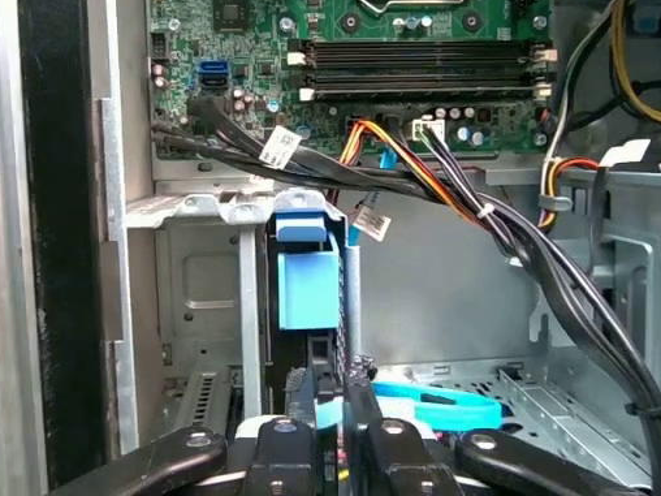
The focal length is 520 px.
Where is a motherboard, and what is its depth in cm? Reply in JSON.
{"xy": [320, 0], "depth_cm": 30.6}
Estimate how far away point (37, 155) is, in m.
0.149
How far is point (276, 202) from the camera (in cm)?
17.3
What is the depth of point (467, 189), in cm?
26.4
